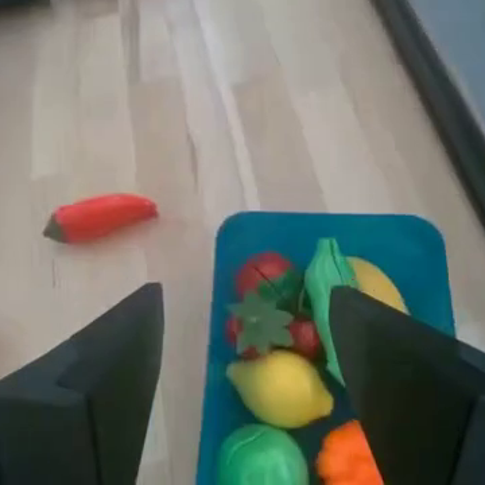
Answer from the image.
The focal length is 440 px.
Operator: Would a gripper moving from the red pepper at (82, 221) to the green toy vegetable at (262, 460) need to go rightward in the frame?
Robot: Yes.
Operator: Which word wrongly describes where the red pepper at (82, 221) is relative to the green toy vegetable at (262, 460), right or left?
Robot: Right.
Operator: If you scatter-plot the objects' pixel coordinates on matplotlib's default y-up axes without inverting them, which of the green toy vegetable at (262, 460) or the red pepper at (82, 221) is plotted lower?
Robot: The red pepper.
